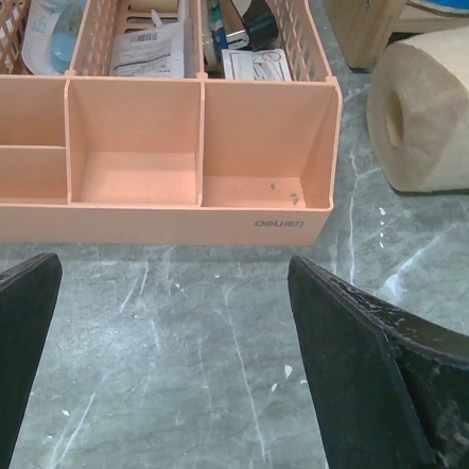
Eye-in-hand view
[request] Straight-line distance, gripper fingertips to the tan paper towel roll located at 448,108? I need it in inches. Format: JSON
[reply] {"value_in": 8.2}
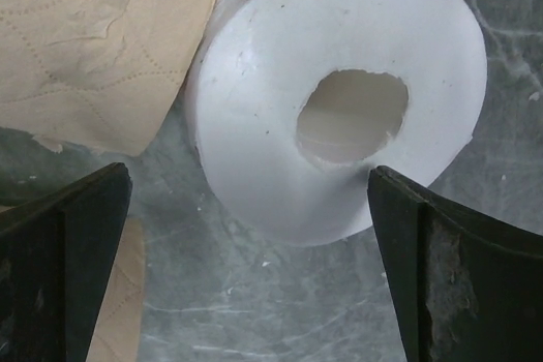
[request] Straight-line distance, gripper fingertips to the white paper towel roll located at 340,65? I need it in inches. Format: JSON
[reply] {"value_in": 1.9}
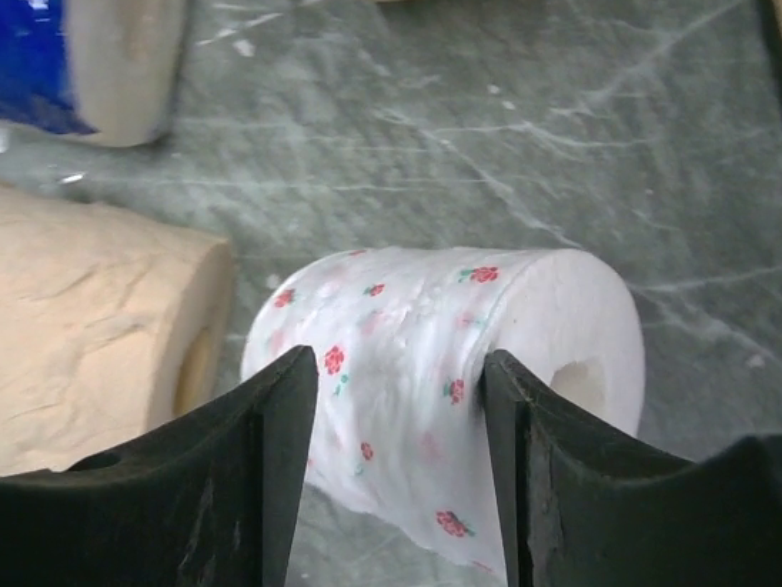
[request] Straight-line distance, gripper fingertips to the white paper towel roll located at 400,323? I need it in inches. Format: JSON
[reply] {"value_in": 0.9}
